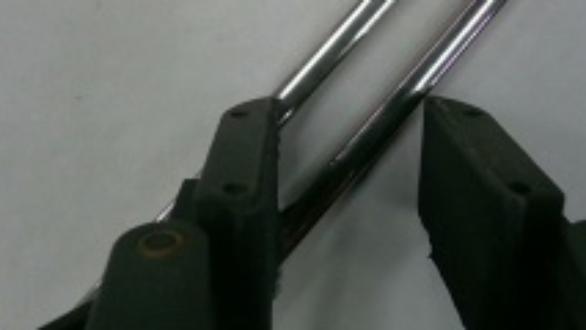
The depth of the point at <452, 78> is eleven centimetres.
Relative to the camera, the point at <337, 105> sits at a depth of eleven centimetres.
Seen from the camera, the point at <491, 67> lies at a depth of eleven centimetres.
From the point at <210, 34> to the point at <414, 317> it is seven centimetres.
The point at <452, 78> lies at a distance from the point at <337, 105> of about two centimetres.
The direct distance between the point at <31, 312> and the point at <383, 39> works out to nine centimetres.
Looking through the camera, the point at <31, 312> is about twelve centimetres away.
